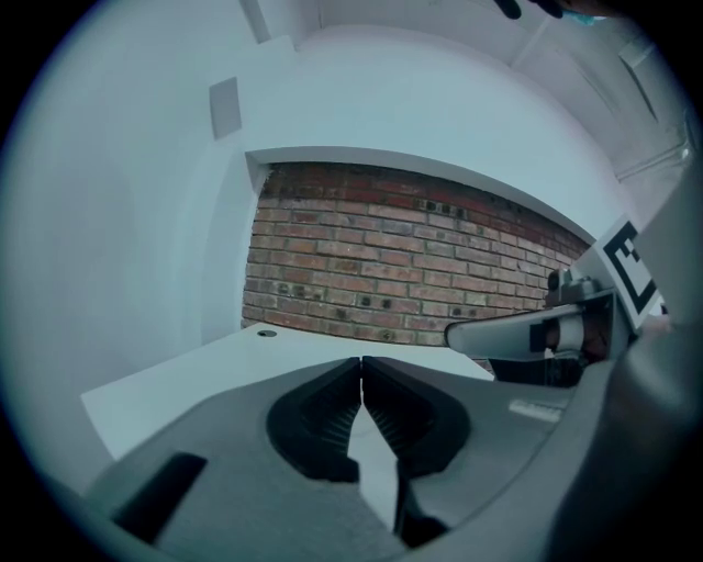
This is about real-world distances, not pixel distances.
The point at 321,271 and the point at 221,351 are 403 millimeters apart.
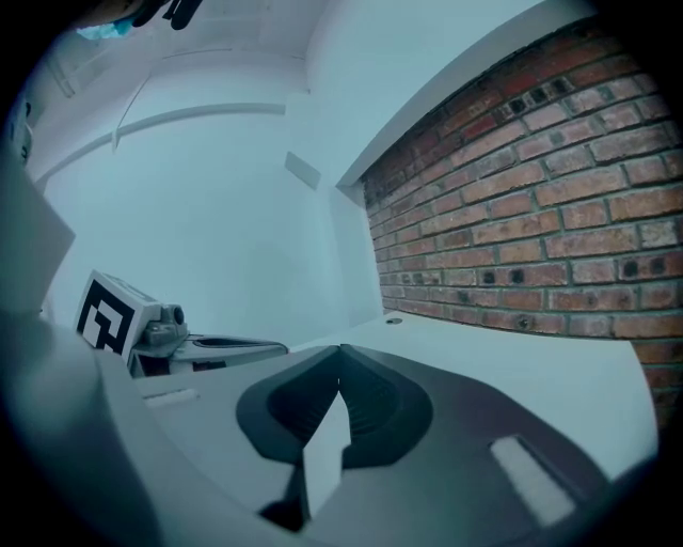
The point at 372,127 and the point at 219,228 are 780 millimeters apart.
